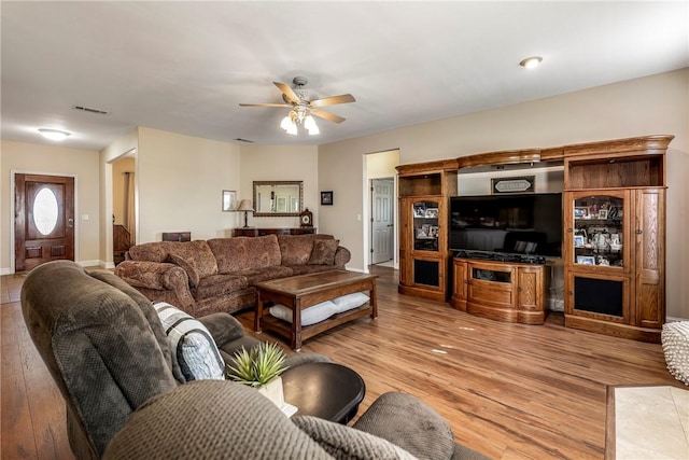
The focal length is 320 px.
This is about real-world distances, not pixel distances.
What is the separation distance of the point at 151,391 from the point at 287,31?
2.68 meters

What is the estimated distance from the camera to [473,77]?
3480 mm

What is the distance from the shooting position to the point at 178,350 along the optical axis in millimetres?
1153

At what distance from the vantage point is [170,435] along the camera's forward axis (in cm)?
39

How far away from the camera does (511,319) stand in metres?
3.72

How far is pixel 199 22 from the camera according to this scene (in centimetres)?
247

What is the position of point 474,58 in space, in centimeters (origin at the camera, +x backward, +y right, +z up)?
(-308, 123, 162)

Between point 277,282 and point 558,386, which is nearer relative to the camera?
point 558,386

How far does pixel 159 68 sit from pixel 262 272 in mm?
2565

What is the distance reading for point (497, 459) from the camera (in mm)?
1659

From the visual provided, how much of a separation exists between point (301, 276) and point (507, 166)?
301 cm

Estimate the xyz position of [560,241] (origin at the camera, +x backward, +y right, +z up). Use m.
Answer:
(-3.70, 2.46, -0.14)

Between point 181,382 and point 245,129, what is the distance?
5.13m

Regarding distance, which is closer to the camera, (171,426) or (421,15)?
(171,426)

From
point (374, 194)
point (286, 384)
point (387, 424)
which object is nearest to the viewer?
point (387, 424)

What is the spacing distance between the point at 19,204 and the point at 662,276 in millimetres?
10134

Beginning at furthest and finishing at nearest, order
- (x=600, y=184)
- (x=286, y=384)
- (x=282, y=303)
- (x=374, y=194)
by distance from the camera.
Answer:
(x=374, y=194) > (x=600, y=184) > (x=282, y=303) > (x=286, y=384)

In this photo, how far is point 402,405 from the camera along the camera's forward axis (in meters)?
1.21

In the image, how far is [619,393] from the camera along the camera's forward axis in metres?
2.24

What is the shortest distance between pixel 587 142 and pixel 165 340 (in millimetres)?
4297

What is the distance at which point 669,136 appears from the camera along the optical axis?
2.98 m

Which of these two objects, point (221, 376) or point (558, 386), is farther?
point (558, 386)

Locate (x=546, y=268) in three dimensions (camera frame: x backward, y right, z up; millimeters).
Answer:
(-3785, 2355, -452)
